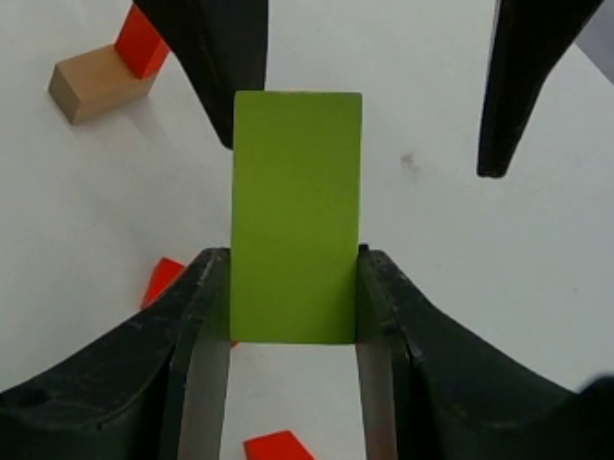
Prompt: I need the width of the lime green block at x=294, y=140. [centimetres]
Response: That'd be about 2.4 cm.

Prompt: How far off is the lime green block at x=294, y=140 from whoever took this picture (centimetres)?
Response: About 13.8 cm from the camera.

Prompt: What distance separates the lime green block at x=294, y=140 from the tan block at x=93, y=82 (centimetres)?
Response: 24.7 cm

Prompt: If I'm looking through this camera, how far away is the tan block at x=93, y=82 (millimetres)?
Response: 360 mm from the camera.

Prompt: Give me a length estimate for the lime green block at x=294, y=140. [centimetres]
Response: Somewhere around 4.8 cm.

